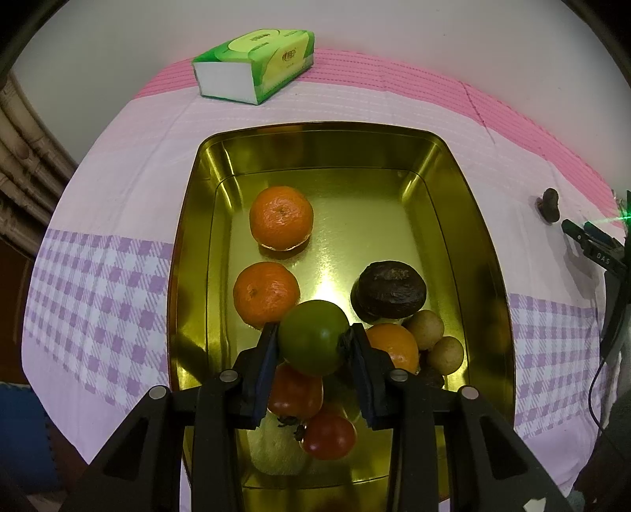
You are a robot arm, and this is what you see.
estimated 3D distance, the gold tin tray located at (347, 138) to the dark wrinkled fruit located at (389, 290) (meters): 0.11
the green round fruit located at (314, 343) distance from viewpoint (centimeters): 10
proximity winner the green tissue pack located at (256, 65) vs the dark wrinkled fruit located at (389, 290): dark wrinkled fruit
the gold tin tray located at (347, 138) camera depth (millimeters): 155
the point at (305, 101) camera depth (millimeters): 225
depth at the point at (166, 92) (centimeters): 25
